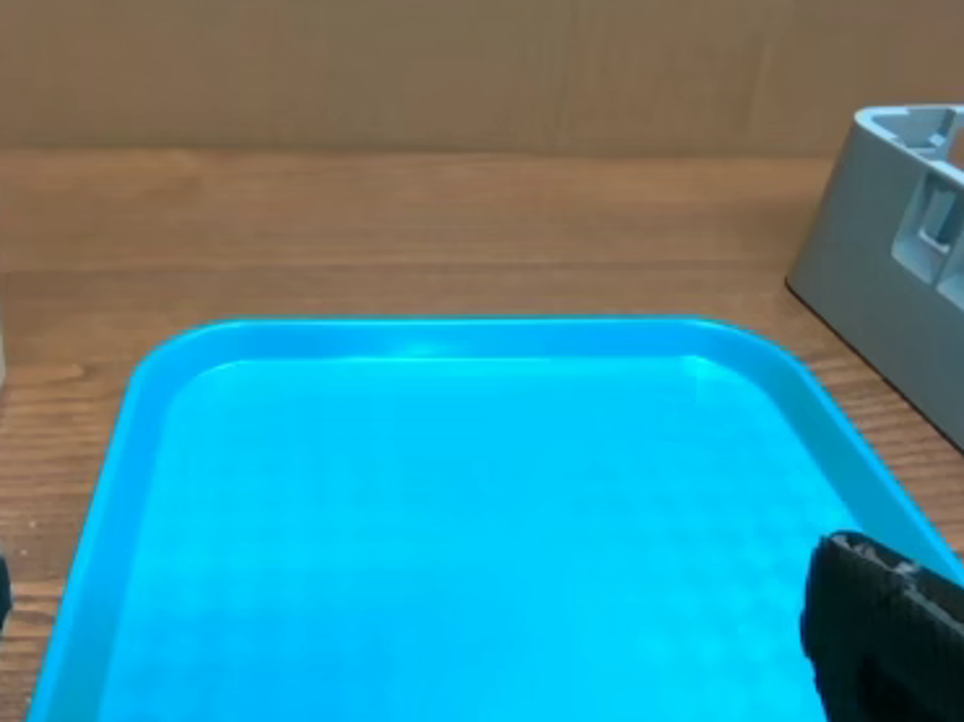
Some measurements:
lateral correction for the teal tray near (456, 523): Right
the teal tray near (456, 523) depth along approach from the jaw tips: 17 cm
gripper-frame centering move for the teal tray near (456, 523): 2 cm to the right, then 15 cm down
